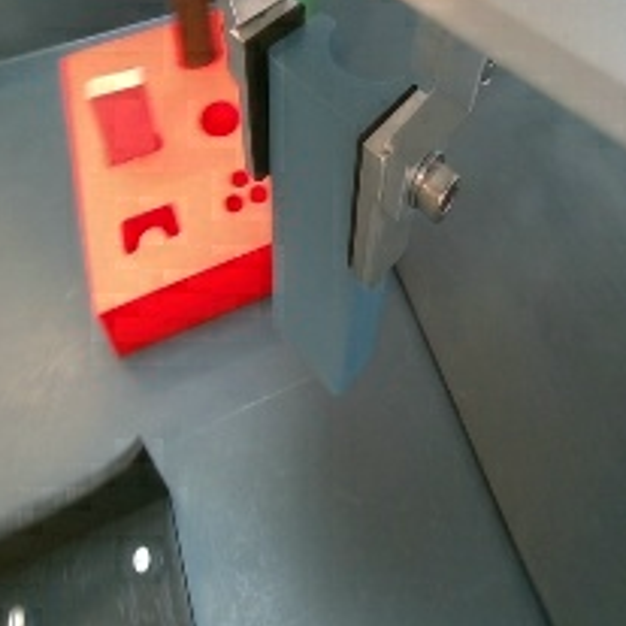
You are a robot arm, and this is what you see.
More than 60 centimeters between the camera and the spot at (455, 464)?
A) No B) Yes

A)

